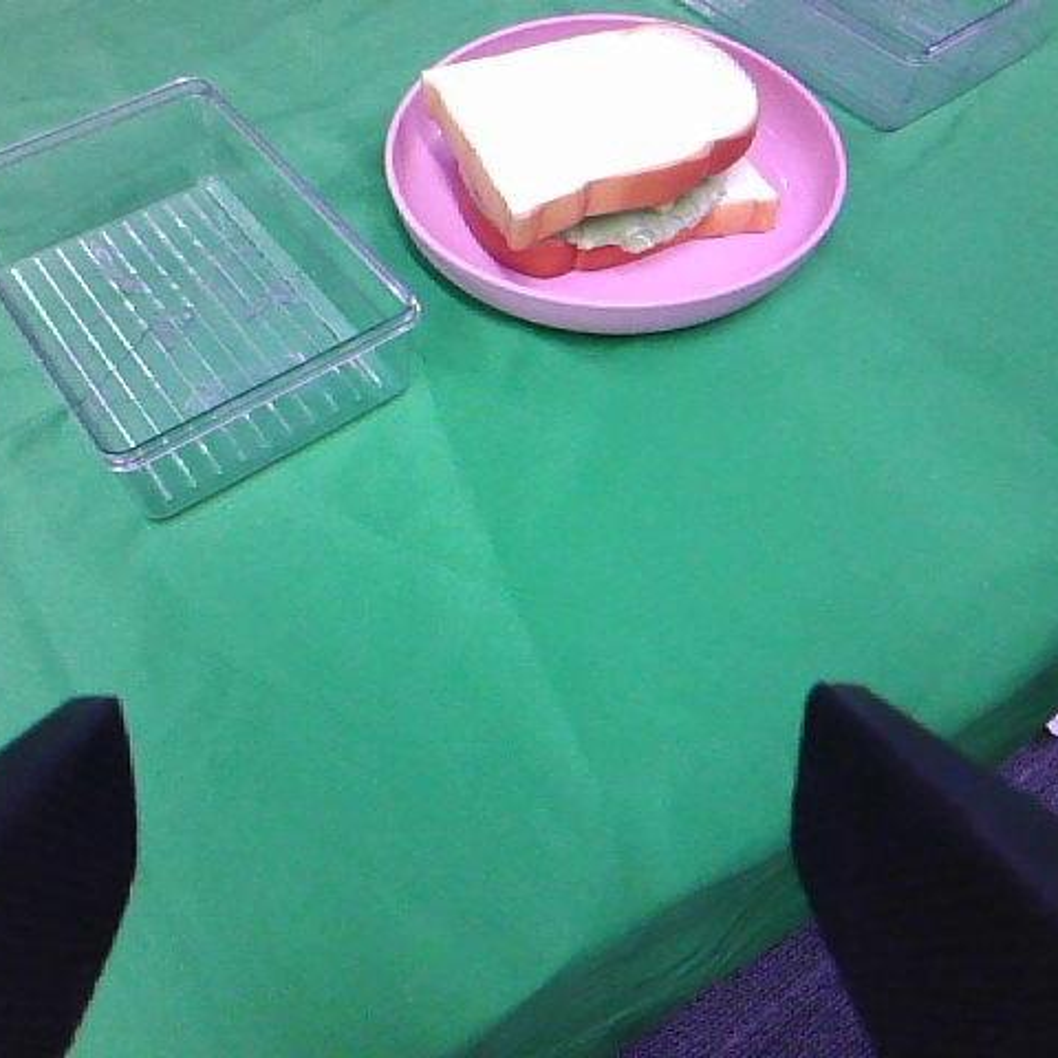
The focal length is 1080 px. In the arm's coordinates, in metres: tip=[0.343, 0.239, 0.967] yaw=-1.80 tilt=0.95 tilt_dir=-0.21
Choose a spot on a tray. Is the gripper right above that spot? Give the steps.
Tray: at (203, 309)
Spot straight below the gripper: (461, 1044)
Error right in the image ≈ -0.118 m
Error up in the image ≈ 0.297 m
Image right, in the arm's axes = (cos(yaw), sin(yaw)) = (cos(-1.80), sin(-1.80)) = (-0.227, -0.974)
Image up, in the arm's axes = (-sin(yaw), cos(yaw)) = (0.974, -0.227)
Move = error right · image right + error up · image up = -0.118 · (-0.227, -0.974) + 0.297 · (0.974, -0.227) = (0.316, 0.048) m
New position = tip + move = (0.343, 0.239) + (0.316, 0.048) = (0.659, 0.287) m
Distance to move = √(0.316² + 0.048²) = 0.320 m
Lined up (within 0.02 m)? 0.320 ≥ 0.02, so no
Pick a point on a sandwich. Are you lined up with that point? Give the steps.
Sandwich: at (600, 144)
Spot straight below the gripper: (461, 1044)
Error right in the image ≈ 0.059 m
Error up in the image ≈ 0.344 m
Image right, in the arm's axes = (cos(yaw), sin(yaw)) = (cos(-1.80), sin(-1.80)) = (-0.227, -0.974)
Image up, in the arm's axes = (-sin(yaw), cos(yaw)) = (0.974, -0.227)
Move = error right · image right + error up · image up = 0.059 · (-0.227, -0.974) + 0.344 · (0.974, -0.227) = (0.322, -0.136) m
New position = tip + move = (0.343, 0.239) + (0.322, -0.136) = (0.665, 0.103) m
Distance to move = √(0.322² + (-0.136)²) = 0.350 m
Lined up (within 0.02 m)? 0.350 ≥ 0.02, so no
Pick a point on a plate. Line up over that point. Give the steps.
Plate: at (688, 285)
Spot straight below the gripper: (461, 1044)
Error right in the image ≈ 0.101 m
Error up in the image ≈ 0.304 m
Image right, in the arm's axes = (cos(yaw), sin(yaw)) = (cos(-1.80), sin(-1.80)) = (-0.227, -0.974)
Image up, in the arm's axes = (-sin(yaw), cos(yaw)) = (0.974, -0.227)
Move = error right · image right + error up · image up = 0.101 · (-0.227, -0.974) + 0.304 · (0.974, -0.227) = (0.273, -0.167) m
New position = tip + move = (0.343, 0.239) + (0.273, -0.167) = (0.616, 0.072) m
Distance to move = √(0.273² + (-0.167)²) = 0.320 m
Lined up to begin with (within 0.02 m)? 0.320 ≥ 0.02, so no
